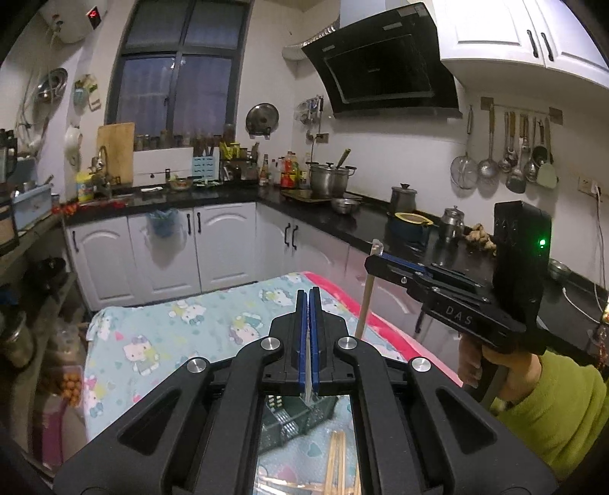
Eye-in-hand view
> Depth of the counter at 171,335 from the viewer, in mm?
It's roughly 489 mm from the lens.
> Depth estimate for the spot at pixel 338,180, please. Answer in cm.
About 125.1 cm from the camera.
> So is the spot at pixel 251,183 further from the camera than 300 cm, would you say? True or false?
false
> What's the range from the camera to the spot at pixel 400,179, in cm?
Roughly 120.7 cm from the viewpoint.
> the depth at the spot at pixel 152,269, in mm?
The spot at pixel 152,269 sits about 1204 mm away.
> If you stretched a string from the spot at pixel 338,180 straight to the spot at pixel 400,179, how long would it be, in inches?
Straight line: 14.1 in.
